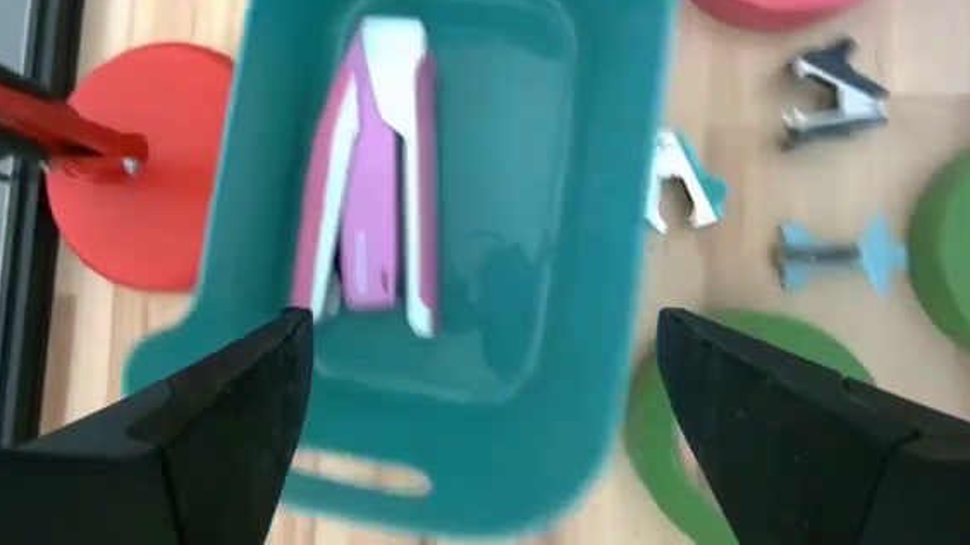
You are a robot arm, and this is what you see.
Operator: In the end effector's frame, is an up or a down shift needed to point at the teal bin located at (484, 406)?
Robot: down
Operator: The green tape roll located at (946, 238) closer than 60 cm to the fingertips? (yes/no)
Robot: yes
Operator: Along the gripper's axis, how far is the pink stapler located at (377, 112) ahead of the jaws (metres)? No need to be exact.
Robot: 0.19 m
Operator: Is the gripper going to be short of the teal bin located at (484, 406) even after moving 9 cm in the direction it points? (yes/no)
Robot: yes
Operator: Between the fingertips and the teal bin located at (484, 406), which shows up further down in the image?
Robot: the teal bin located at (484, 406)
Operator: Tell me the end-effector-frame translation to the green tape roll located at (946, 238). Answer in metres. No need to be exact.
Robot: right 0.23 m, down 0.03 m, forward 0.15 m
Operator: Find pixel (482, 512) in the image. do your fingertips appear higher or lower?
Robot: higher
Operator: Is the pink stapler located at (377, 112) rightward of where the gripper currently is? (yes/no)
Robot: no
